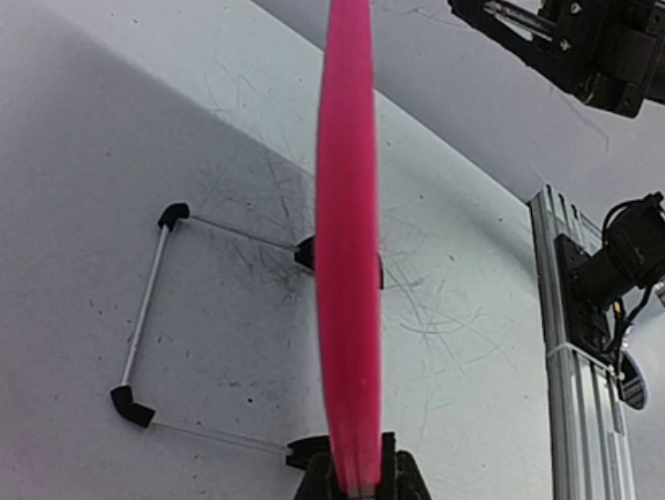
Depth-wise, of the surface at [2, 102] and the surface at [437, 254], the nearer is the surface at [2, 102].
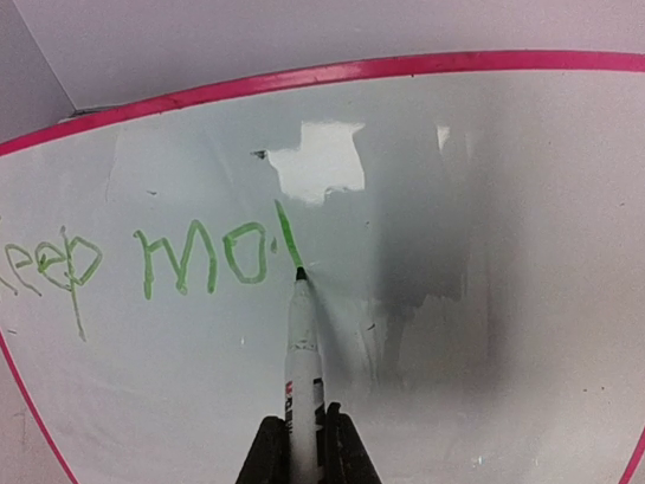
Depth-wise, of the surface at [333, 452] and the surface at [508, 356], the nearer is the surface at [333, 452].
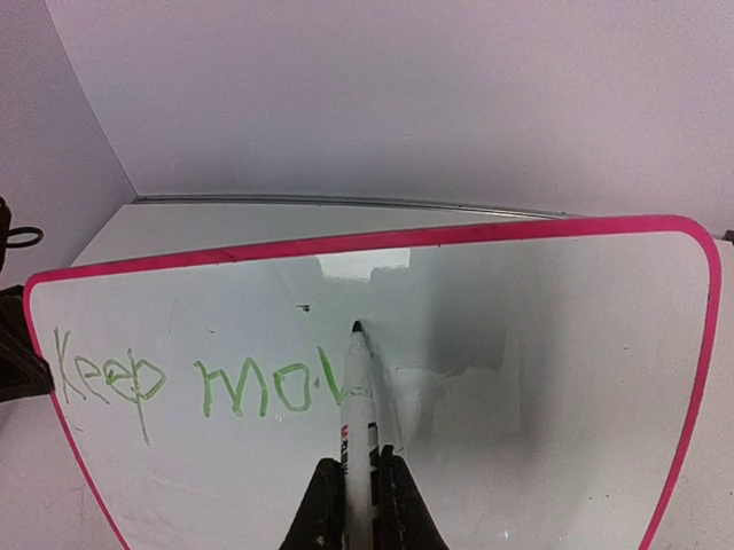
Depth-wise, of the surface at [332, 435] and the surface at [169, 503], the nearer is the surface at [332, 435].
